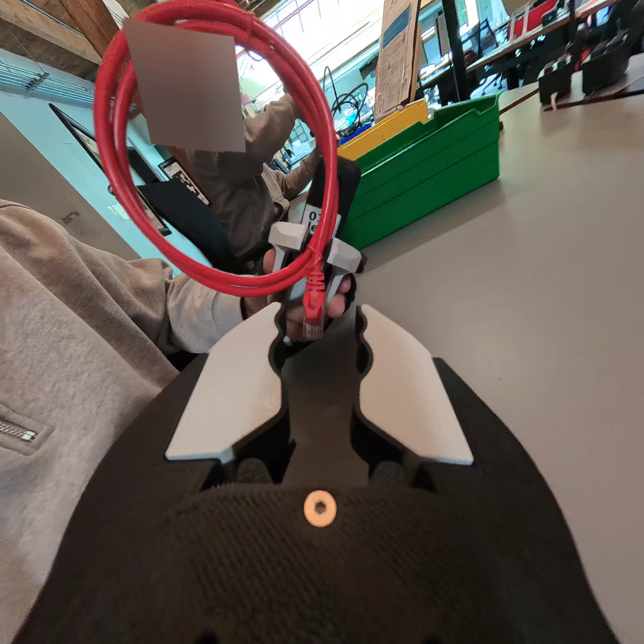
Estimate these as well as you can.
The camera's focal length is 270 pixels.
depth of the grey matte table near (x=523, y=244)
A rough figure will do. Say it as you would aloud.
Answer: ten inches
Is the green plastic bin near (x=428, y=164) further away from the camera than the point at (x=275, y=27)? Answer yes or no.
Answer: no
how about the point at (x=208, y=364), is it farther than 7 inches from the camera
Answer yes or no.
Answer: no
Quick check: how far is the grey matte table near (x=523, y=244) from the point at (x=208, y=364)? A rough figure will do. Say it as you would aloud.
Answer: twelve inches
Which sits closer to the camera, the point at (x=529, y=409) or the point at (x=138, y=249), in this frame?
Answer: the point at (x=529, y=409)
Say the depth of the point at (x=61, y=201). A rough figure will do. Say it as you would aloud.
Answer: one hundred thirty inches
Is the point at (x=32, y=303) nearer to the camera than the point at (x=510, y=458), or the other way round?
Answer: the point at (x=510, y=458)
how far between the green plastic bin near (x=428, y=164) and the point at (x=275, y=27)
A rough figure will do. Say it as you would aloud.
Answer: two hundred sixty-nine inches
